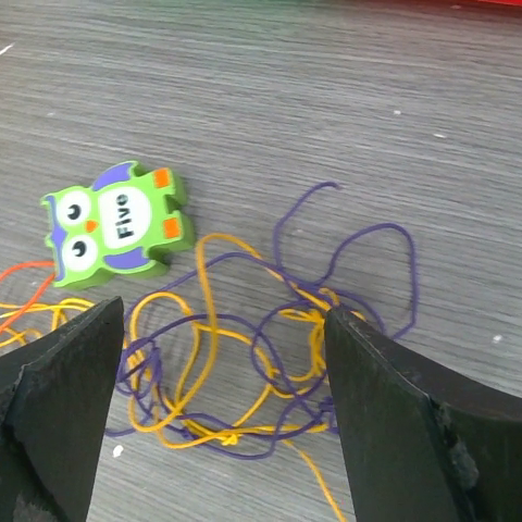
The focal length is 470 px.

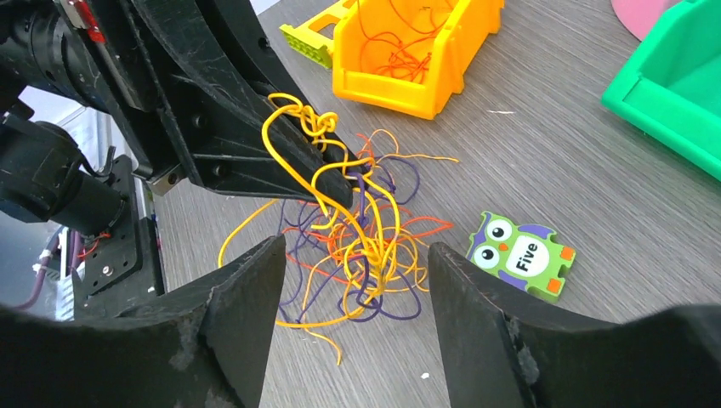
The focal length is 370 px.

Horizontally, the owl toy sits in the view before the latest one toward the left.
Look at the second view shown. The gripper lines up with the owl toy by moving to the right.
